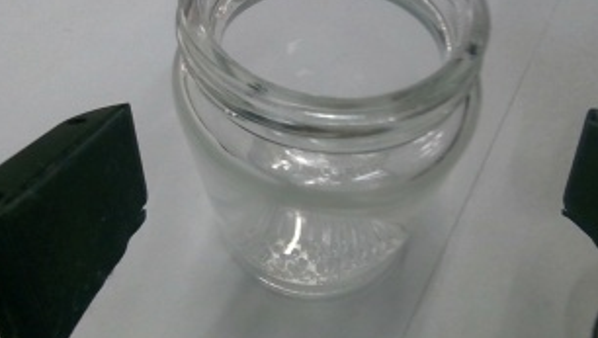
Input: quick q: pixel 597,211 under 10 cm from the cam? Reply YES or NO.
Output: YES
Input: quick q: pixel 256,49 under 40 cm from the cam? Reply YES or NO.
Output: YES
Input: quick q: pixel 462,315 under 30 cm from the cam? Reply YES or NO.
Output: YES
Input: quick q: pixel 59,176 under 9 cm from the cam? Reply YES or NO.
Output: YES
Input: quick q: pixel 511,71 under 37 cm from the cam? Reply YES or NO.
Output: YES
Input: quick q: pixel 110,18 under 50 cm from the cam? Reply YES or NO.
Output: YES
Input: Looking at this photo, what's the depth of pixel 83,163? [cm] Number only.
Output: 7.2
Input: Based on this photo, what's the distance between pixel 511,71 and pixel 597,211? [cm] Number only.
Output: 16.2
